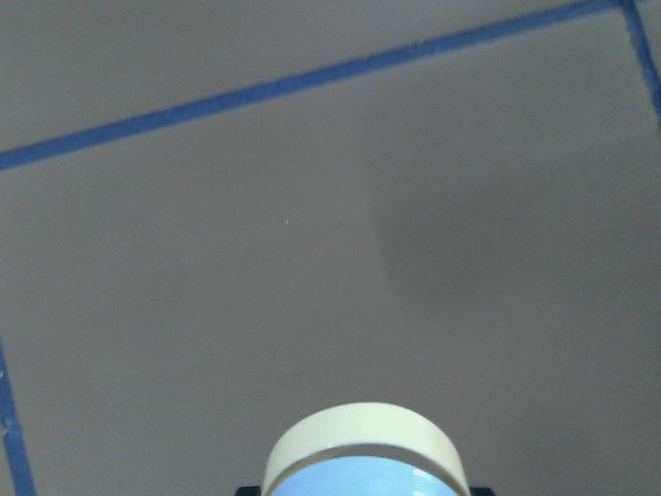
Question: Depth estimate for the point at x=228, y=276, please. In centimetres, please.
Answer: 26.4cm

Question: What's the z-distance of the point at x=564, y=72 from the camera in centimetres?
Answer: 28.7cm

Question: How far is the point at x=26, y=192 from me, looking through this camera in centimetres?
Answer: 26.0cm

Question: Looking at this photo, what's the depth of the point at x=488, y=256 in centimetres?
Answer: 27.5cm

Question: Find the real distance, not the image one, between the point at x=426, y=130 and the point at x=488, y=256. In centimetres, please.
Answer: 8.1cm

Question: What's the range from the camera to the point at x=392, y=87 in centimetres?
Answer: 27.8cm

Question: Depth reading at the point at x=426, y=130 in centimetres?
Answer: 27.8cm

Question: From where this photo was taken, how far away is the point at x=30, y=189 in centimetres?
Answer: 26.1cm

